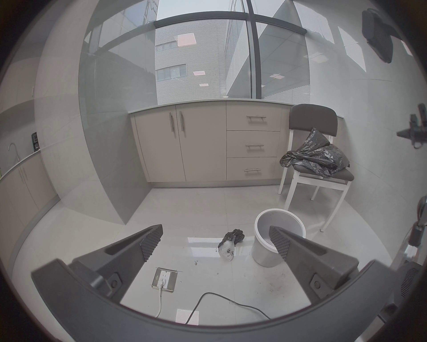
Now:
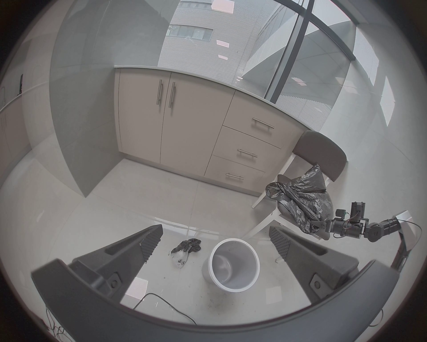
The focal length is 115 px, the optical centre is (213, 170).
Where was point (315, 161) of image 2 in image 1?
[311, 127]
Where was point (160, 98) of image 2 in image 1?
[173, 126]
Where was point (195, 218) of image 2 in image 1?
[231, 215]
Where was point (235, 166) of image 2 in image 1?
[249, 161]
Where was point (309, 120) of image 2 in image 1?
[296, 102]
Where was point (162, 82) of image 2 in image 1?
[171, 114]
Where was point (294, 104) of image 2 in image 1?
[277, 95]
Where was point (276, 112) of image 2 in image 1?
[263, 104]
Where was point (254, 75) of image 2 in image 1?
[235, 86]
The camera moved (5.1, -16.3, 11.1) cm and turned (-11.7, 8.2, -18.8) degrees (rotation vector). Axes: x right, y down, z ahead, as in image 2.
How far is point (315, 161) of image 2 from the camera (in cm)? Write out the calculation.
Match in image 1: (311, 127)
Lens distortion: too large to triangulate
Estimated depth ≈ 58.5 cm
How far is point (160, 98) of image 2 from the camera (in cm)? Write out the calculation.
Match in image 1: (173, 126)
Lens distortion: too large to triangulate
Estimated depth ≈ 58.7 cm
